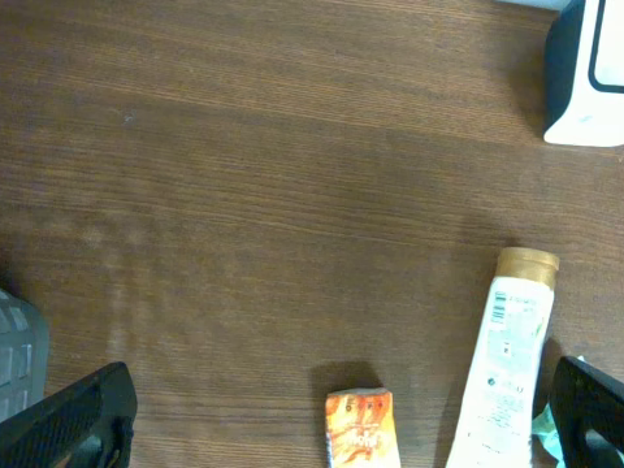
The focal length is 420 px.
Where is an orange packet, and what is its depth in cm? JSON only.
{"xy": [363, 447], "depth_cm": 32.6}
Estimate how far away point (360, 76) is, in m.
0.396
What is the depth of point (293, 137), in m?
0.382
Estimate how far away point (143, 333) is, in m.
0.346
